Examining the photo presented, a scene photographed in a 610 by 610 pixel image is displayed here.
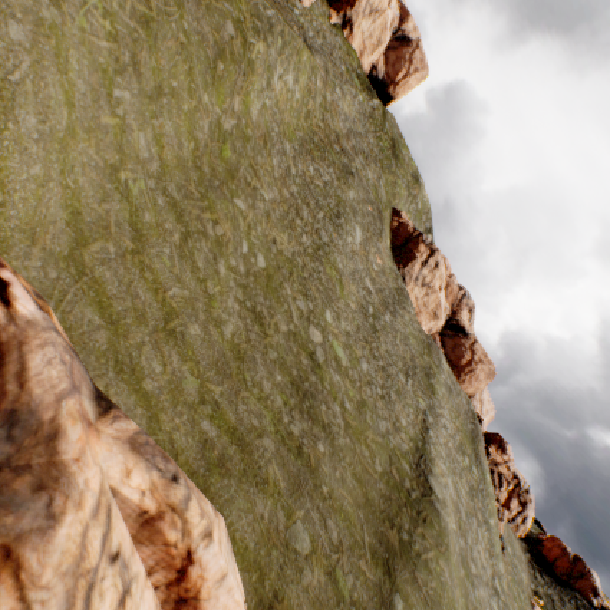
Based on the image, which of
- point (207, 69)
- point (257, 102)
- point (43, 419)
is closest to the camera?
point (43, 419)

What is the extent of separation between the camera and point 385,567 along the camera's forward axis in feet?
67.2

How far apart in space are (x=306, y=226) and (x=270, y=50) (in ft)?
40.6

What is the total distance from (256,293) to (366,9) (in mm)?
59247

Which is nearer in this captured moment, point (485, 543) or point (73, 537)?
point (73, 537)

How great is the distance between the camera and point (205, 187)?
2376cm

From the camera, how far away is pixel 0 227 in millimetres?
11701

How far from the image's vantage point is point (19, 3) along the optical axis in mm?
12902

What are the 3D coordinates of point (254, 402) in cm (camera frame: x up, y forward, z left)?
(-427, 1980, 220)

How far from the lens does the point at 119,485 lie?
9547 mm

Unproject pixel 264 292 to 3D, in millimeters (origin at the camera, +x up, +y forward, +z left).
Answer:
(678, 25366, 2240)

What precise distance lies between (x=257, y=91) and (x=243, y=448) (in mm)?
24047

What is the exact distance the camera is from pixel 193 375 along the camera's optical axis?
1712cm

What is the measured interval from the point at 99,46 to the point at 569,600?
65474 millimetres

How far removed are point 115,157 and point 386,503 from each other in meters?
21.2

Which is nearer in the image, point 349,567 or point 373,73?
point 349,567

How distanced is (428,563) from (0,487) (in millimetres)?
22772

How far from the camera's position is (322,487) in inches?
800

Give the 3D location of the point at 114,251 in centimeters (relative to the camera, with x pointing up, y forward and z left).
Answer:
(182, 1586, 664)

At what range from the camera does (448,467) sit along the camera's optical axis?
36.0 meters

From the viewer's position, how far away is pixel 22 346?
8.04 m

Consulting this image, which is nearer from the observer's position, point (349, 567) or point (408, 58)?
point (349, 567)

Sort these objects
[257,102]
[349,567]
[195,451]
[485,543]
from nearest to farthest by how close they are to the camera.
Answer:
[195,451], [349,567], [257,102], [485,543]
